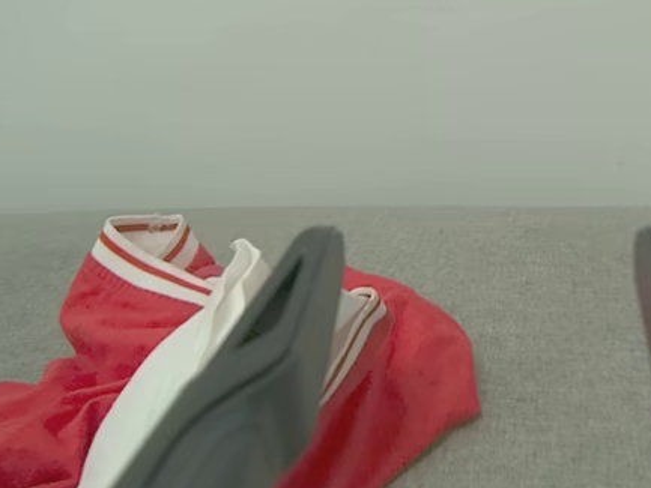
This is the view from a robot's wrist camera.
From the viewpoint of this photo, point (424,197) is 0.70 m away.
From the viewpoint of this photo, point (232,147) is 0.74 m away.
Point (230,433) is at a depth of 0.08 m.
